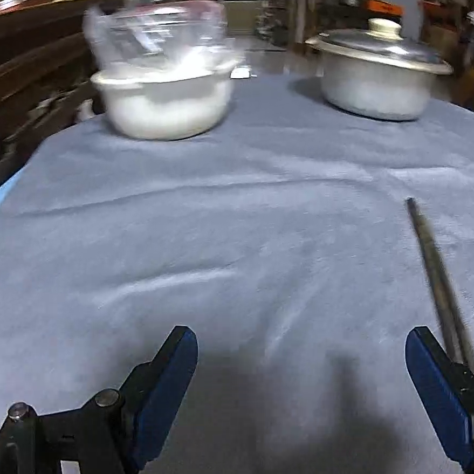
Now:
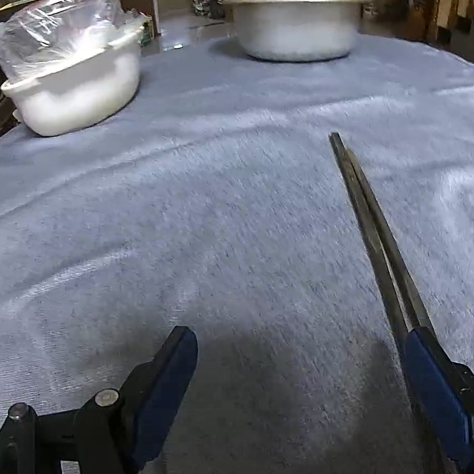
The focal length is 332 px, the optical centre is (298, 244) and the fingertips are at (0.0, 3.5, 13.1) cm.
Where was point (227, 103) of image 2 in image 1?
[314, 148]
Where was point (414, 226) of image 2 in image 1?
[471, 290]
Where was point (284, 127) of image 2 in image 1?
[368, 184]
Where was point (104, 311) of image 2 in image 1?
[205, 323]
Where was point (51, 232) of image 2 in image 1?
[146, 235]
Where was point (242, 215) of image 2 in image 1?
[335, 258]
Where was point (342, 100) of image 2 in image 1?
[416, 166]
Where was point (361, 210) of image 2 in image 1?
[432, 271]
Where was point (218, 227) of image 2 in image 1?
[315, 266]
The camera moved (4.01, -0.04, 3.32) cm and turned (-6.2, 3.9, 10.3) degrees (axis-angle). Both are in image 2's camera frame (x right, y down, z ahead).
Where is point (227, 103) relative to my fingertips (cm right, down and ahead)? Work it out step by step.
In image 1: (314, 148)
Lens distortion: too large to triangulate
Estimated depth ~ 28.7 cm
Right of the camera ~ -6.7 cm
Down from the camera ~ -13.2 cm
From the fingertips = (right, down, depth) - fingertips = (-6.7, -13.2, 28.7) - (0.0, 3.5, 13.1) = (-6.7, -16.7, 15.6) cm
Between the fingers? no
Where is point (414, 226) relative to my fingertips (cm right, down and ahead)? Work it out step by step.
In image 1: (471, 290)
Lens distortion: too large to triangulate
Estimated depth ~ 17.9 cm
Right of the camera ~ 6.6 cm
Down from the camera ~ -1.0 cm
From the fingertips = (right, down, depth) - fingertips = (6.6, -1.0, 17.9) - (0.0, 3.5, 13.1) = (6.6, -4.5, 4.8) cm
Between the fingers? no
